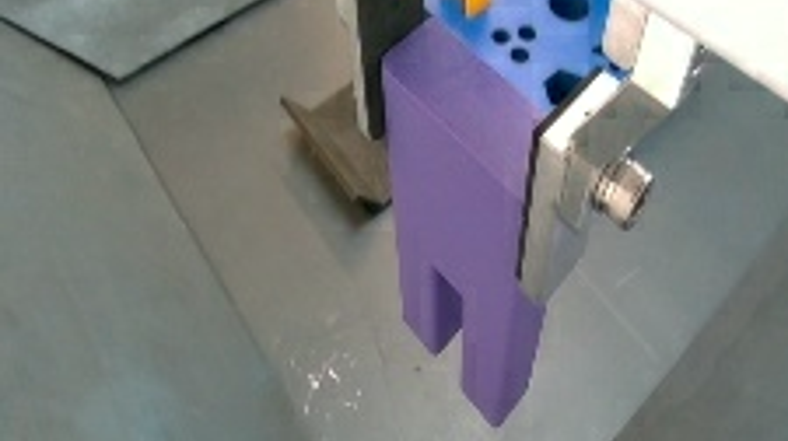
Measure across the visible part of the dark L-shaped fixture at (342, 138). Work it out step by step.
Actual size: about 12.1 cm
Endpoints: (318, 101), (385, 204)
Apparent size = sqrt((385 - 318)^2 + (204 - 101)^2) = 123 px
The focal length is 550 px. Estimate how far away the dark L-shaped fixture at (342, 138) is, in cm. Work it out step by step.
Depth = focal length * actual size / apparent size = 550 * 12.1 / 123 = 54.1 cm
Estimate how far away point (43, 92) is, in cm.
48.0
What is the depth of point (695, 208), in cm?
51.2
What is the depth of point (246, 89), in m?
0.570
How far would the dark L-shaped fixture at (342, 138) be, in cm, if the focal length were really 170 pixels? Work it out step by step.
Depth = focal length * actual size / apparent size = 170 * 12.1 / 123 = 16.7 cm
